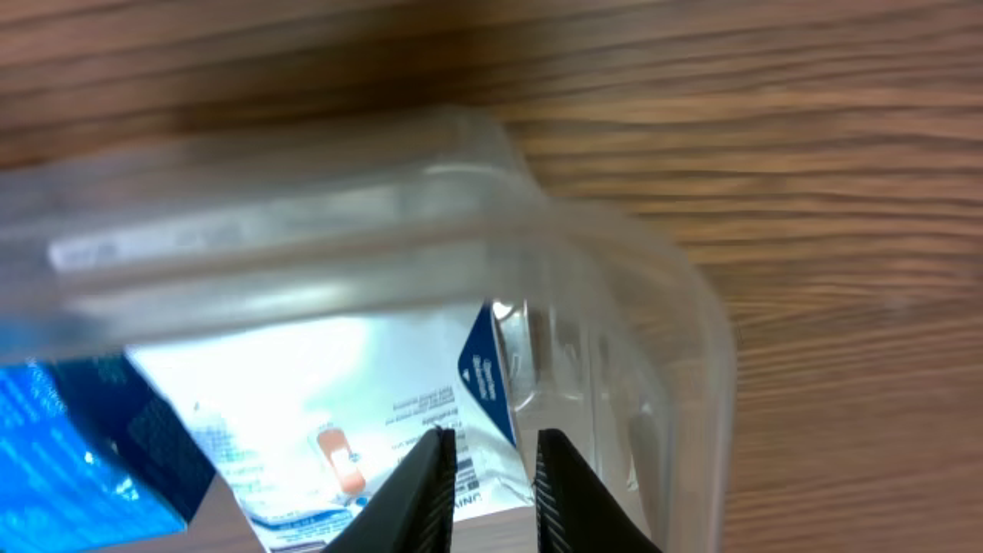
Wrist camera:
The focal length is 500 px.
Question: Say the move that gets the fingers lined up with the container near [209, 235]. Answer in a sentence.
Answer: In the wrist camera view, aligning the jaws with the container near [209, 235] takes a move of 80 millimetres left and 22 millimetres up.

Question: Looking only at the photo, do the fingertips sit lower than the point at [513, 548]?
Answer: No.

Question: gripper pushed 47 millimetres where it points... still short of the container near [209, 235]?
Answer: Yes

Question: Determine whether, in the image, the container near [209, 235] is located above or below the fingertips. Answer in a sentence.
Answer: In the image, the container near [209, 235] is above the fingertips.

